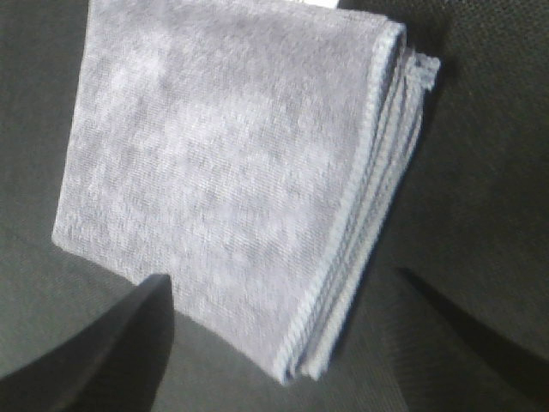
Moving straight along its axis, the tool tip reaches the level of the grey towel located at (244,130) after 3 inches.
